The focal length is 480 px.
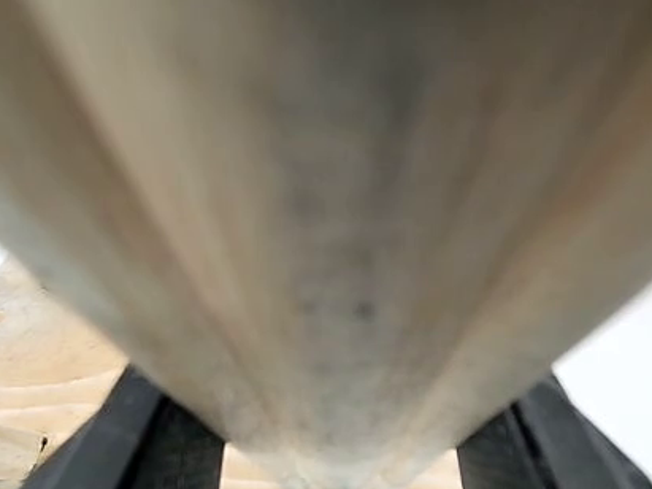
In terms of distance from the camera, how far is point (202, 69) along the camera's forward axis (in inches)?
1.37

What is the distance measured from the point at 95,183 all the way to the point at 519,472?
0.060 m

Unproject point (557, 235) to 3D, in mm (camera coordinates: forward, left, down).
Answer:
(43, -21, -1)

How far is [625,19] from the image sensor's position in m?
0.033

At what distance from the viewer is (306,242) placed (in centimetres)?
4.3

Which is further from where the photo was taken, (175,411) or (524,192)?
(175,411)

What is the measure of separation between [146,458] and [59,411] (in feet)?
0.452

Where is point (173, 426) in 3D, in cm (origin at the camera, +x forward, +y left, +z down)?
(6.5, 2.1, 2.6)

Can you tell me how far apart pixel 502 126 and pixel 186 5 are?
0.023 metres

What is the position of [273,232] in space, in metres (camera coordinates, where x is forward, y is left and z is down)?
(0.043, 0.005, -0.001)

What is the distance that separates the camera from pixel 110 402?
65 mm

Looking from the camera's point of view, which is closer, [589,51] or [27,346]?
[589,51]

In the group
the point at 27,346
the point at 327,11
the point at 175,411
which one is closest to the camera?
the point at 327,11

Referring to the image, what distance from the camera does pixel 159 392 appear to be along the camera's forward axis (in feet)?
0.215

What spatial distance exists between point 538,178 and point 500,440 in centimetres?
4.2

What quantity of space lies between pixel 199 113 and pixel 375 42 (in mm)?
14

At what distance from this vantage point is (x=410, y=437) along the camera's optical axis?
7.1cm

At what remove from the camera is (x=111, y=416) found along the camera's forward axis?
6.3 cm

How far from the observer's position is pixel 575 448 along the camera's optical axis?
0.198 feet

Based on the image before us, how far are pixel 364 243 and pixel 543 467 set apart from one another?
40 millimetres

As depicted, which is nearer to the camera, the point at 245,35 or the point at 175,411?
the point at 245,35

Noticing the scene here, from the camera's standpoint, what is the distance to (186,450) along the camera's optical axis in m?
0.068

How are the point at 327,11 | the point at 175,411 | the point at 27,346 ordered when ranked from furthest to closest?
the point at 27,346 > the point at 175,411 > the point at 327,11
